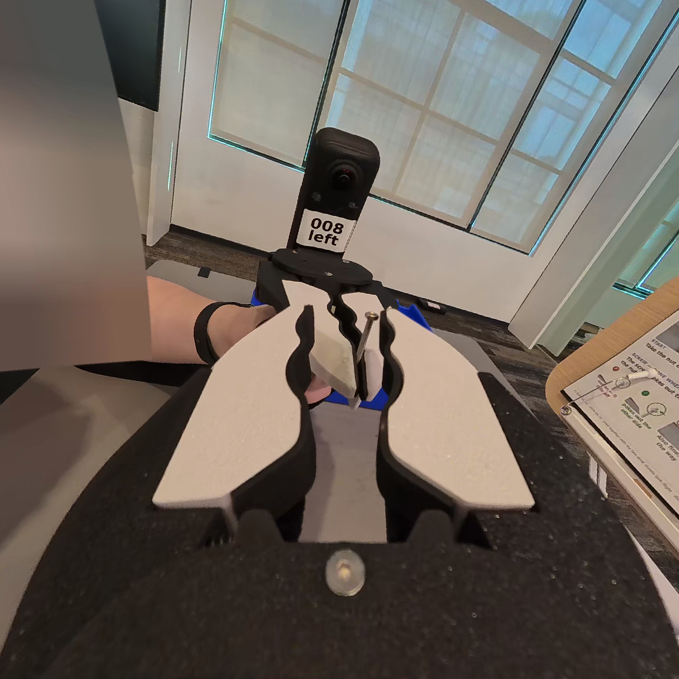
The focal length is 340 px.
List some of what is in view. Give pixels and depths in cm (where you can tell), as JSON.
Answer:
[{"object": "screw", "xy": [364, 338], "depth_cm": 15.0}, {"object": "blue bin", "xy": [413, 316]}, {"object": "illustrated instruction sheet", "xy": [660, 415], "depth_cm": 33.0}]

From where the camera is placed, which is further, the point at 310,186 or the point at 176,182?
the point at 176,182

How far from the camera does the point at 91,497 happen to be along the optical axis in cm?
6.3

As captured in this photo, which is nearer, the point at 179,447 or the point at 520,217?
the point at 179,447

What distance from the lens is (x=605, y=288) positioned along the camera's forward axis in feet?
9.581

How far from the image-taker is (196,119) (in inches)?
92.40

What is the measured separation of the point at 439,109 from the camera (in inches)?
99.54

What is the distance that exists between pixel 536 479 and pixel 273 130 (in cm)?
291.9

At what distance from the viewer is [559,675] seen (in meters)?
0.040

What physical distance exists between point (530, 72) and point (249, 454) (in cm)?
344.0

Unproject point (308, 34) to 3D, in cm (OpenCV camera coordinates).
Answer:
(-19.6, -200.9, 222.4)

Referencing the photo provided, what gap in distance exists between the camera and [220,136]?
246.5cm

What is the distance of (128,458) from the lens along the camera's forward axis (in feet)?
0.228

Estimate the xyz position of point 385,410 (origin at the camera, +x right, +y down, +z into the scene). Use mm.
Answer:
(12, 17, 83)

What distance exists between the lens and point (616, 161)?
2746 millimetres

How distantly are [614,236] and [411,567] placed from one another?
379.8 cm

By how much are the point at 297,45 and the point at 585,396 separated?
9.187 ft

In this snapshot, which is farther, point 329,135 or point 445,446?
point 329,135
